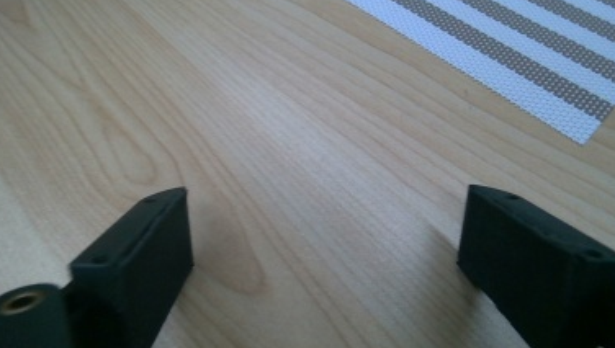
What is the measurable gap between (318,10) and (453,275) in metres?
0.122

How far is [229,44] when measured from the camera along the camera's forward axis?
0.145m

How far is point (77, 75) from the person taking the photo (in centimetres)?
13.4

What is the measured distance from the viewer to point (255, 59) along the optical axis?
0.464 feet

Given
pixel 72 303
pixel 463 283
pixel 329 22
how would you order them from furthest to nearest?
pixel 329 22 > pixel 463 283 > pixel 72 303

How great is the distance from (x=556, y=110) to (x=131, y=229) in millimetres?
145

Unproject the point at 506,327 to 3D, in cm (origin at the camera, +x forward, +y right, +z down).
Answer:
(9.4, 5.3, 4.1)

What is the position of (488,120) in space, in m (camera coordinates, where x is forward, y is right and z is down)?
(0.130, 0.065, -0.019)

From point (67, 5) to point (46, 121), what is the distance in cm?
6.7

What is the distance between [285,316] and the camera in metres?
0.093

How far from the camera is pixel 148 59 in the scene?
14.0cm

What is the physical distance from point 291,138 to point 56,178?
0.078 metres

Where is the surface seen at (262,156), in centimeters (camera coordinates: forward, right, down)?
(11.9, -1.5, -0.6)

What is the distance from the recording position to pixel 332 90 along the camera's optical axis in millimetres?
134

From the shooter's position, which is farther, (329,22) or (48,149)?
(329,22)

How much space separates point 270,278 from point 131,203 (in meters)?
0.050

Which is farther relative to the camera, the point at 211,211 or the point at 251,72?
the point at 251,72

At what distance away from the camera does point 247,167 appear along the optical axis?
0.381ft

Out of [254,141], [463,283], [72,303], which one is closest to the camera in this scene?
[72,303]

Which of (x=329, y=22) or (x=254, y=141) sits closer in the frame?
(x=254, y=141)

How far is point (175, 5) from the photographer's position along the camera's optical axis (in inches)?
6.20

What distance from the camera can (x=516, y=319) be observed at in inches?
2.86

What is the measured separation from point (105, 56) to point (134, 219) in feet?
0.328
